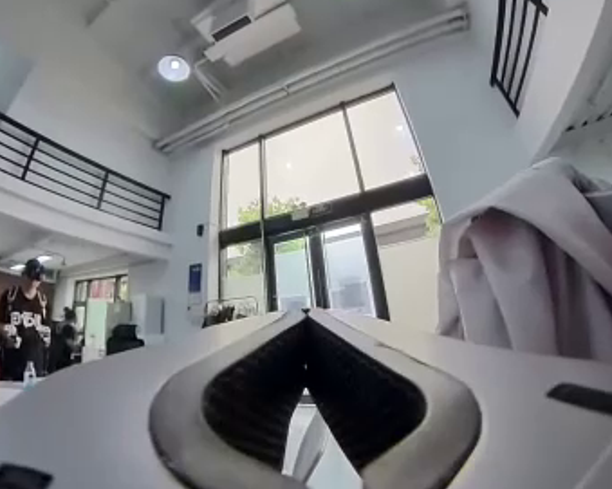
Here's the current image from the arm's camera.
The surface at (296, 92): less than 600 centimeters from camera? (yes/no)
Yes.
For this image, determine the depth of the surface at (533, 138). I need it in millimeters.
It's roughly 2416 millimeters from the lens.
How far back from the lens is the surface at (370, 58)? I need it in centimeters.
About 364.5 centimeters from the camera.
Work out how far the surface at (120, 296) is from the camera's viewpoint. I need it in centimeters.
Approximately 588.2 centimeters.
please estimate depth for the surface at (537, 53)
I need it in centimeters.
About 179.5 centimeters from the camera.
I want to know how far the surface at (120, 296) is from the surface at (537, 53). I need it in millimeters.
Around 8486 millimeters, point to point.
